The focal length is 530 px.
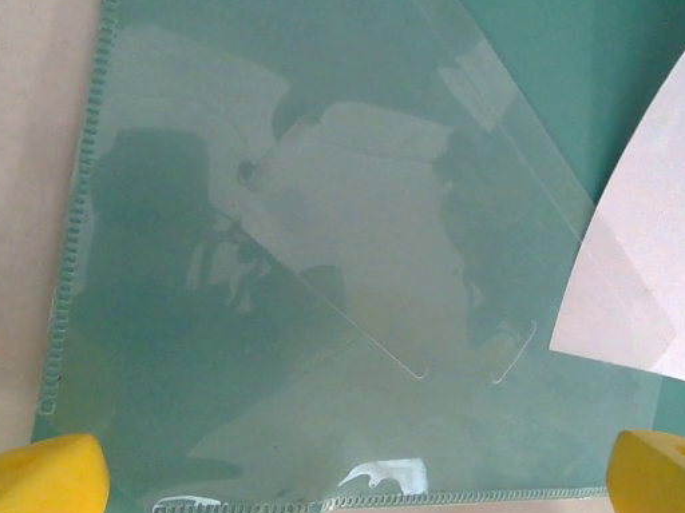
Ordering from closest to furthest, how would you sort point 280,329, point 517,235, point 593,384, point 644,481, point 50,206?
point 644,481 → point 50,206 → point 280,329 → point 517,235 → point 593,384

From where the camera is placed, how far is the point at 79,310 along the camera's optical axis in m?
0.11

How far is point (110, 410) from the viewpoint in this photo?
117 mm

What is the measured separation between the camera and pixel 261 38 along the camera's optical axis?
0.382ft

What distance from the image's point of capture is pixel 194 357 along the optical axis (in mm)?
122

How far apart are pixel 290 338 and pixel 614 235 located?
0.11 meters

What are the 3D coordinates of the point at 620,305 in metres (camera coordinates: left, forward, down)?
(-0.092, 0.172, 0.016)

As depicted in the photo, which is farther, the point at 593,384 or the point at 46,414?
the point at 593,384

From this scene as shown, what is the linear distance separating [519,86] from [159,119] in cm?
9.4

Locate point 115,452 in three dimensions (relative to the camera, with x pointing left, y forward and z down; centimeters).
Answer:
(5.2, 11.9, 4.5)

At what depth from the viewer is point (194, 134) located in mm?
115

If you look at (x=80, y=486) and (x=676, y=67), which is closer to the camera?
(x=80, y=486)

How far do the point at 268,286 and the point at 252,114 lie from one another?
0.04 meters

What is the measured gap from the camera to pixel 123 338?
11.6cm

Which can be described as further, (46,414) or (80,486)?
(46,414)

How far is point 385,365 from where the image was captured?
0.14 meters

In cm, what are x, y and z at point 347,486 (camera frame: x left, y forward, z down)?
(-0.1, 14.4, 6.4)

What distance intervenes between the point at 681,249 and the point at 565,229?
5.4 centimetres

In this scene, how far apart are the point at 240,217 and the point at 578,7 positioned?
0.365 feet

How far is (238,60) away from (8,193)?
5.4 cm

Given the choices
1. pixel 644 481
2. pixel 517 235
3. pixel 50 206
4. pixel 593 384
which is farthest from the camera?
pixel 593 384

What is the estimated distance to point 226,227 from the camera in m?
0.12

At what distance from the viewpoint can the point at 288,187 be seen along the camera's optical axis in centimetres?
12.4
